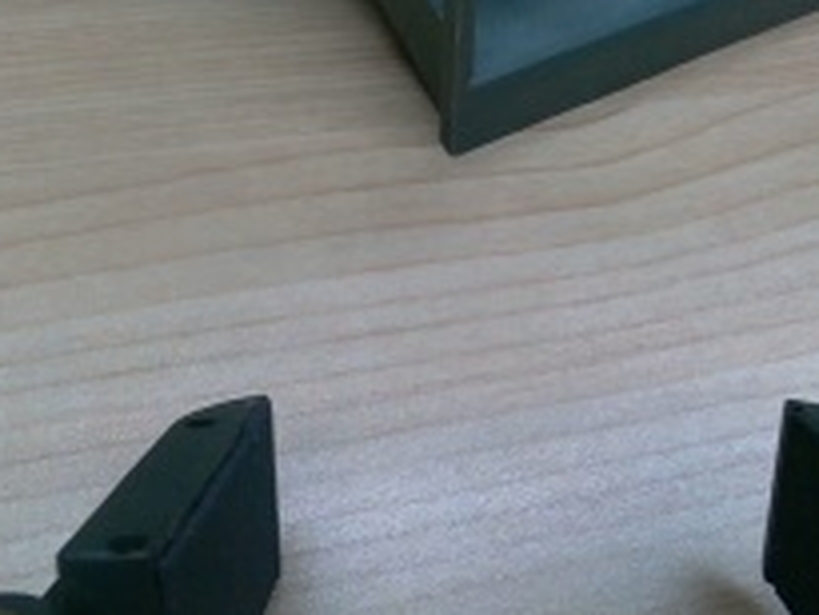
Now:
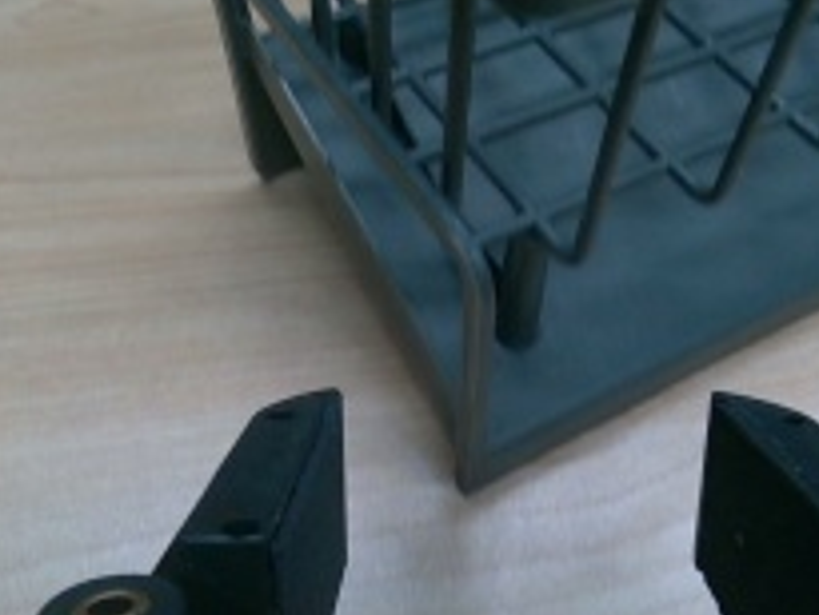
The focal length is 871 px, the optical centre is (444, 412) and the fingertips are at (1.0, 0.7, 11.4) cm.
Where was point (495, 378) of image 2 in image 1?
[481, 11]
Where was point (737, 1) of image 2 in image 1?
out of view
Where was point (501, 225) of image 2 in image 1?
out of view
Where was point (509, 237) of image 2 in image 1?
out of view
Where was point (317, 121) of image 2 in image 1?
out of view
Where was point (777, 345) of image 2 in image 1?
[787, 34]
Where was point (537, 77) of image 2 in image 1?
out of view
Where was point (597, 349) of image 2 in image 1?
out of view
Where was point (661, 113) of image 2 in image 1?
out of view
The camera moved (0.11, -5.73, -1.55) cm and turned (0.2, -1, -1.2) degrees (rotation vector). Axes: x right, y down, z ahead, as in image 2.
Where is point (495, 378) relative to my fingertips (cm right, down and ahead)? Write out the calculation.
Same point in image 1: (481, 11)
Lens distortion: small
Corrected for the turn = (481, 11) rotated by (-0.2, 1, 1.2) degrees = (505, 15)
Shift in y = 15 − 378 = -363 px
Pixels from centre = 15 − 412 = -397 px
Depth = (focal length × move down − pixels from centre × move ahead) / shift = (871 × (-5.73) − (-397) × (-1.55)) / (-363) = (-4990.83 − 615.35) / (-363) = -5606.18 / (-363) = 15.4 cm
Right of the camera = (x − centre x) × depth / focal length = (495 − 444) × 15.4 / 871 = 0.9 cm
Down from the camera = (y − centre y) × depth / focal length = (378 − 412) × 15.4 / 871 = -0.6 cm
From the fingertips = (right, down, depth) − fingertips = (0.9, -0.6, 15.4) − (1.0, 0.7, 11.4) = (-0.1, -1.3, 4.0) cm
Is that point where the fingertips would close? no
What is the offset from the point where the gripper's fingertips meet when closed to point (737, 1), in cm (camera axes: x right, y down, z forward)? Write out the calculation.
Same point in image 1: out of view, so can't triangulate
Depth ≈ 18.0 cm
Right of the camera = (x − centre x) × depth / focal length = (737 − 444) × 18.0 / 871 = 6.1 cm
Down from the camera = (y − centre y) × depth / focal length = (1 − 412) × 18.0 / 871 = -8.5 cm
From the fingertips = (right, down, depth) − fingertips = (6.1, -8.5, 18.0) − (1.0, 0.7, 11.4) = (5.1, -9.2, 6.6) cm
Is that point where the fingertips would close? no
